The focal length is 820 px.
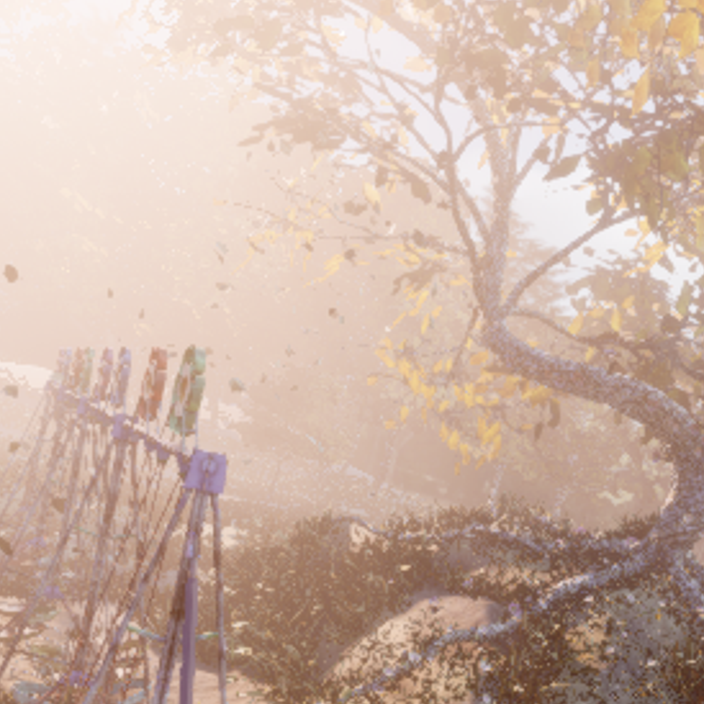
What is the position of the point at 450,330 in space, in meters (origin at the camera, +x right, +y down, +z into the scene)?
(8.62, -1.38, 70.02)

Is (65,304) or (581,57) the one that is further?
(65,304)

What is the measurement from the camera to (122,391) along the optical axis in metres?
16.2

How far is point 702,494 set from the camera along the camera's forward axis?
21928 millimetres

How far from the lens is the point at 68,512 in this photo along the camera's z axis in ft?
66.5

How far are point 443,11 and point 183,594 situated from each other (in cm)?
1430

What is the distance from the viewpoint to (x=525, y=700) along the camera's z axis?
1593 centimetres

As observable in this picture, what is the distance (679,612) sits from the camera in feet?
63.3

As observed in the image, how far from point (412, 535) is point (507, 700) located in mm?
8268

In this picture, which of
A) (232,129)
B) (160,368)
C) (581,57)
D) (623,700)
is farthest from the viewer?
(232,129)

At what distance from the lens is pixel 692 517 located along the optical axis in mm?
21370

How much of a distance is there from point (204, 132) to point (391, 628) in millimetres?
69629

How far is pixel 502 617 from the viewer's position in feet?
62.9

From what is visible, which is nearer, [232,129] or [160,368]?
[160,368]

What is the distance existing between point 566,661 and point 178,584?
1123 cm

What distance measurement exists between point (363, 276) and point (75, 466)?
191ft

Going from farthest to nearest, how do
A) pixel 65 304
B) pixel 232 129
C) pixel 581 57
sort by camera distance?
pixel 232 129, pixel 65 304, pixel 581 57

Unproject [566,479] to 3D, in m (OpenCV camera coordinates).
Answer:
(15.42, 9.12, 56.80)

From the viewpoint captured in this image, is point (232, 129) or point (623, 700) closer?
point (623, 700)

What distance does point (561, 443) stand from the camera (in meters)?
54.8

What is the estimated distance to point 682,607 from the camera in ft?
63.1

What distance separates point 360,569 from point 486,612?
4.32m

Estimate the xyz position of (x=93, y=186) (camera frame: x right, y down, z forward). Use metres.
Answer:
(-20.46, -12.56, 79.43)
